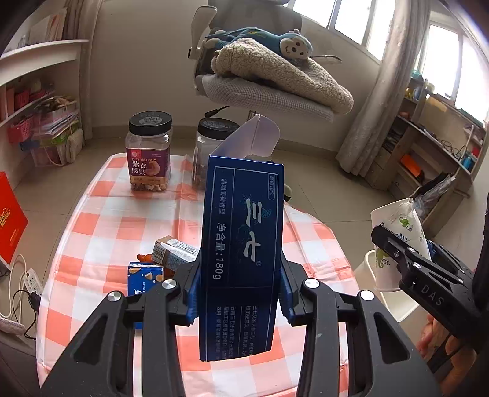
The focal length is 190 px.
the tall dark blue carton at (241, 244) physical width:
40 millimetres
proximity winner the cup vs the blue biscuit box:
the cup
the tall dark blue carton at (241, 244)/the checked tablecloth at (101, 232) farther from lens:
the checked tablecloth
